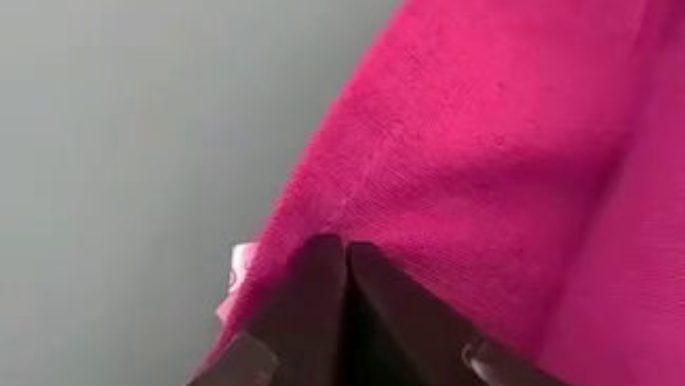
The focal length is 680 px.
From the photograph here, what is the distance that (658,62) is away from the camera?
122 mm

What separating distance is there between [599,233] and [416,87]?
0.037 meters

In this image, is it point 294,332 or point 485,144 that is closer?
point 294,332

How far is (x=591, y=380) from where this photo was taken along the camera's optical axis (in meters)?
0.103

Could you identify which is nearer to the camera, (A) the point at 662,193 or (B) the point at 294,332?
(B) the point at 294,332

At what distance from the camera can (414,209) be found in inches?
4.34

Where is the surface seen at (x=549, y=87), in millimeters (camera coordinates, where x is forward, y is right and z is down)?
(118, 34, -18)

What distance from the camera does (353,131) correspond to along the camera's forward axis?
0.111m

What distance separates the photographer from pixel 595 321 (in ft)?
0.346

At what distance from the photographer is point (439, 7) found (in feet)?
0.393

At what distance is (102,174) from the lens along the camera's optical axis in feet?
0.341

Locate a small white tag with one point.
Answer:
[239, 266]

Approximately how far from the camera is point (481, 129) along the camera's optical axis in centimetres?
11.4

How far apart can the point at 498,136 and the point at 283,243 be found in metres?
0.039

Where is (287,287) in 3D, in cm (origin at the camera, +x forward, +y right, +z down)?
(9.0, -0.7, 1.2)

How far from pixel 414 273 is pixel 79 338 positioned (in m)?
0.052

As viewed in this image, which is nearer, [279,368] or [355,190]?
[279,368]

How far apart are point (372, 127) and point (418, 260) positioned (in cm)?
2.2
